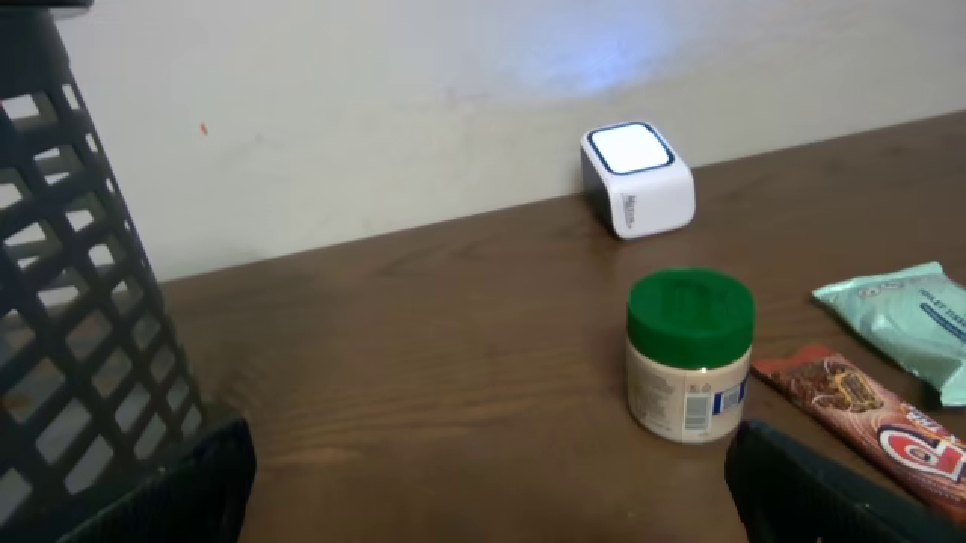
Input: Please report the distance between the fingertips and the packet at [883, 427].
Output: Roughly 26cm.
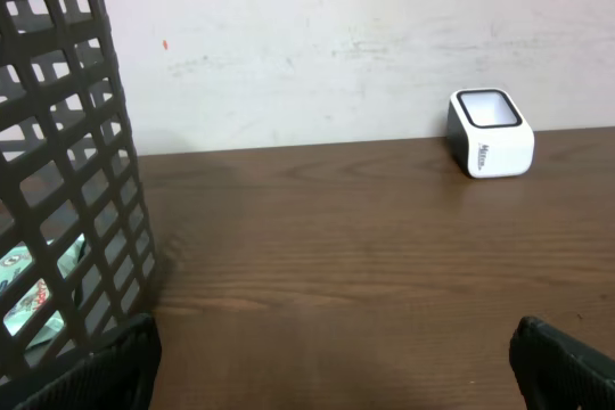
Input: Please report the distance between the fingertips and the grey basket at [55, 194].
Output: Roughly 17cm.
